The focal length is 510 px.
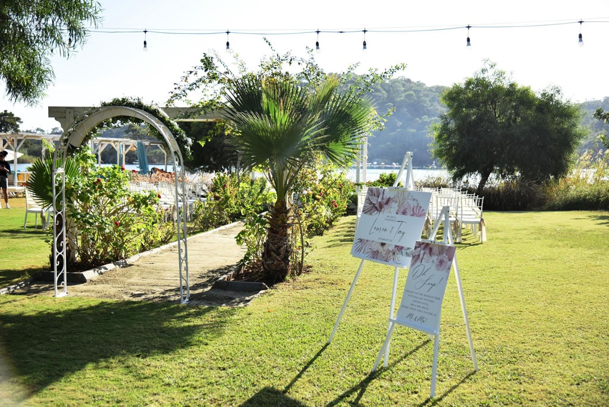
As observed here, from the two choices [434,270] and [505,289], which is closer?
[434,270]

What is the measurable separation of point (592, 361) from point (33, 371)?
440 centimetres

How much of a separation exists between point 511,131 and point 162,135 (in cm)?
1819

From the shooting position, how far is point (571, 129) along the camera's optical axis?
20.6 metres

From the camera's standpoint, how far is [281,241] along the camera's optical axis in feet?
22.4

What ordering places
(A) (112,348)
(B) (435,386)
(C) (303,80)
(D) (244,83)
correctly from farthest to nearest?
(C) (303,80) → (D) (244,83) → (A) (112,348) → (B) (435,386)

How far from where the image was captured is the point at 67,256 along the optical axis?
7250 mm

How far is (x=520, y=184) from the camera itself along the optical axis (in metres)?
19.4

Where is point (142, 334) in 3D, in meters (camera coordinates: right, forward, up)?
(-1.50, 4.72, -1.21)

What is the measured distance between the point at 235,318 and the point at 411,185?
7.46ft

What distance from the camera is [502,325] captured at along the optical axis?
16.3 feet

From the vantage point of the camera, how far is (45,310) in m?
5.47

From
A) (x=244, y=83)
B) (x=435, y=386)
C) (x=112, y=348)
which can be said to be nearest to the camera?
(x=435, y=386)

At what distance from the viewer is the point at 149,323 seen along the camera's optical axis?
5.04 metres

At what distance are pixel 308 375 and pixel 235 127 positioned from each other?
3584 mm

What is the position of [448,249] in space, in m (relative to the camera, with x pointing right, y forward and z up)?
(1.05, 3.71, -0.34)

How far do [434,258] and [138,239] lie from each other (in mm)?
6423

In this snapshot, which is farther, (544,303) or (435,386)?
(544,303)

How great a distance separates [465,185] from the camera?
21.3 meters

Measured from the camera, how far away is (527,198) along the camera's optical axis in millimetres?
18719

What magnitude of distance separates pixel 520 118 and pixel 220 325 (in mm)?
19513

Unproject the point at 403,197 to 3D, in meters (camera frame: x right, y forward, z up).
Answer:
(0.81, 4.18, 0.05)
